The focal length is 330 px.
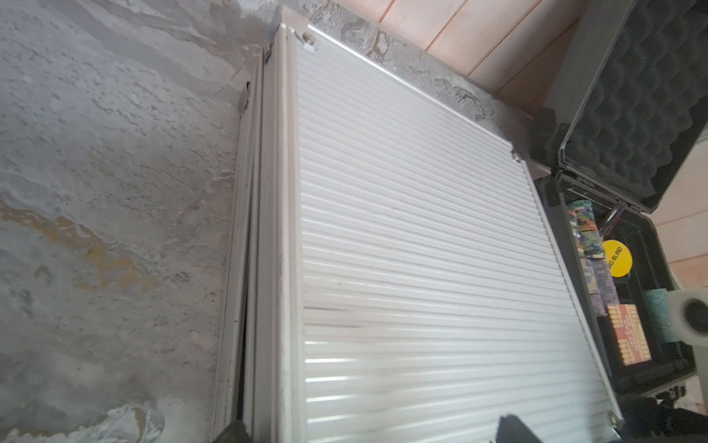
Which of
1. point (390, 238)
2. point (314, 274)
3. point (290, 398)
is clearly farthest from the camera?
point (390, 238)

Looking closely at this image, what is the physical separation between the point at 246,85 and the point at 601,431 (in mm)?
281

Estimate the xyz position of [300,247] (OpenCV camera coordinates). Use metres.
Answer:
(-0.018, 0.009, 0.112)

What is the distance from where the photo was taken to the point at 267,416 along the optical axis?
88 mm

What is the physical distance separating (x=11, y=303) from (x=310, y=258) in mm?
113

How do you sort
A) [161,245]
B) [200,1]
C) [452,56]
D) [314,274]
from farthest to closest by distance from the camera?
[452,56] → [200,1] → [161,245] → [314,274]

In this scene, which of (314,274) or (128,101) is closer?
(314,274)

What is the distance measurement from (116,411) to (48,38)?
16.1 centimetres

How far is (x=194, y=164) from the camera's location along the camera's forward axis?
18.3 centimetres

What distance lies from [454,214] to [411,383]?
0.298 ft

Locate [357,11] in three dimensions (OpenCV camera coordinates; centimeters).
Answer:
(0.6, -19.7, 34.7)

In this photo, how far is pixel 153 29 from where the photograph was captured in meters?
0.198

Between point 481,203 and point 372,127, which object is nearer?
point 372,127

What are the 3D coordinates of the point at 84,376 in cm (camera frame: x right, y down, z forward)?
(-10.5, 5.7, 13.1)

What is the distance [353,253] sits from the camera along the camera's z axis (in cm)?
12.8

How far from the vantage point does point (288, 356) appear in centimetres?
9.4

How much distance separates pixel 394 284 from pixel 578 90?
30.7cm

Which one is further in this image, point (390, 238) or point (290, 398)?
point (390, 238)

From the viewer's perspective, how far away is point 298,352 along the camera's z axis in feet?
0.314

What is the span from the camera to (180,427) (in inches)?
5.51

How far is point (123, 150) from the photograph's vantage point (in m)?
0.168

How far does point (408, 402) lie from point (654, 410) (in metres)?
0.190

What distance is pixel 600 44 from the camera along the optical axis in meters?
0.304
